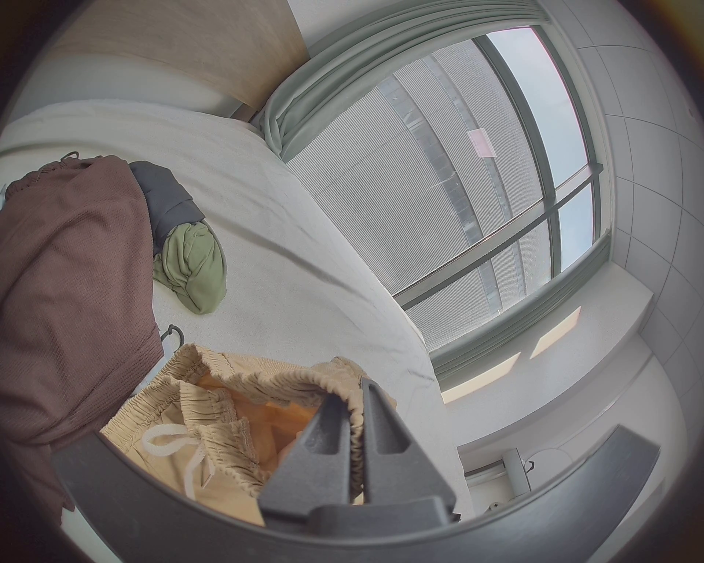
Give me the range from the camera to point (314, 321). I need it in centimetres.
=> 42.8cm
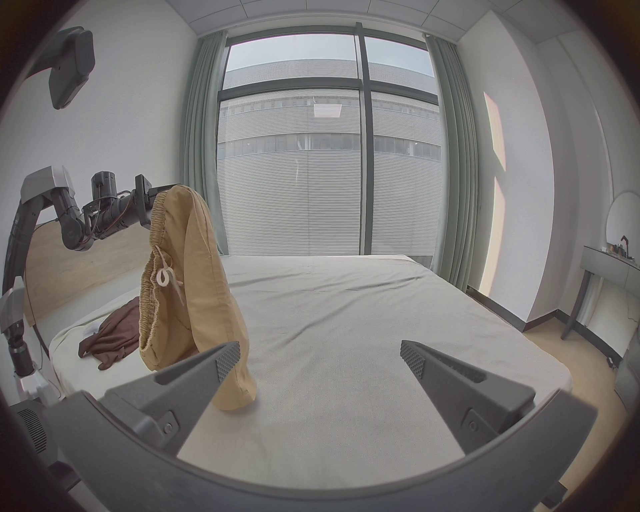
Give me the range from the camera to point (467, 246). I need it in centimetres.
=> 133.4cm
